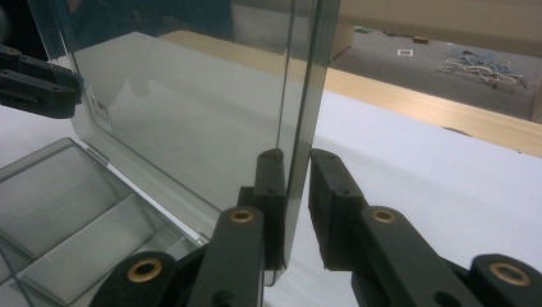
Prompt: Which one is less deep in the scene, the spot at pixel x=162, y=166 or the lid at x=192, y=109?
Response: The lid at x=192, y=109.

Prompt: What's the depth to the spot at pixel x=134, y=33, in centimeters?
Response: 14.7 centimeters.

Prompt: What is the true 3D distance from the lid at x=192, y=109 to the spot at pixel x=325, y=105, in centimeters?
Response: 19.9 centimeters.

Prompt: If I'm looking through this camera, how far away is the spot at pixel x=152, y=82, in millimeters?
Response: 155 millimeters.

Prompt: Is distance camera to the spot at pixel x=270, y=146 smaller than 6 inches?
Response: Yes.

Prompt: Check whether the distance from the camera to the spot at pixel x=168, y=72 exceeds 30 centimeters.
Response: No.

